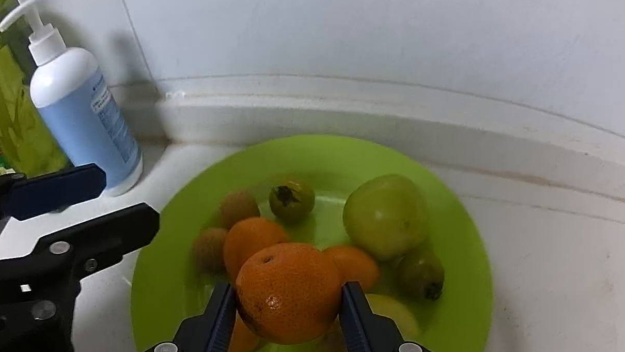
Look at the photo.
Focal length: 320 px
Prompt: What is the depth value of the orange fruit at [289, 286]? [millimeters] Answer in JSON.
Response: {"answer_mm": 106}

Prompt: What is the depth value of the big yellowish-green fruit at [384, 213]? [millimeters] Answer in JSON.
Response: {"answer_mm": 162}

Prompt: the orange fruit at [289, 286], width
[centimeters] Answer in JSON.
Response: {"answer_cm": 3.7}

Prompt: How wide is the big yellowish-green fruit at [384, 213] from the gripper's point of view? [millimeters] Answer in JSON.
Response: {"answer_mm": 47}

